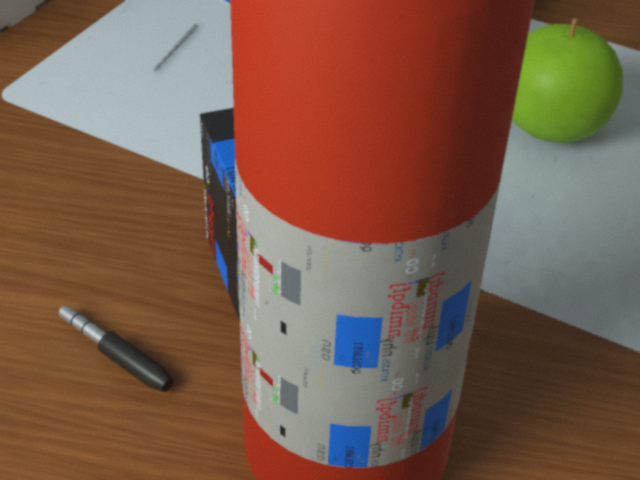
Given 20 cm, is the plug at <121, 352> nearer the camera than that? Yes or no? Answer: No
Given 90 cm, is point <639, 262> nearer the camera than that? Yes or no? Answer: Yes
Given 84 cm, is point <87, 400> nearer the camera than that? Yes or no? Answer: Yes
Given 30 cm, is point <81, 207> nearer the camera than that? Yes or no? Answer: No
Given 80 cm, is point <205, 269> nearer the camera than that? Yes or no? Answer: Yes
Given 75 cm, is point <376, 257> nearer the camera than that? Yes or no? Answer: Yes
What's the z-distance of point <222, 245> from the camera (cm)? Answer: Roughly 50.5 cm.
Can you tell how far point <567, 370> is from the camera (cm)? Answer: I'd estimate 48.8 cm.
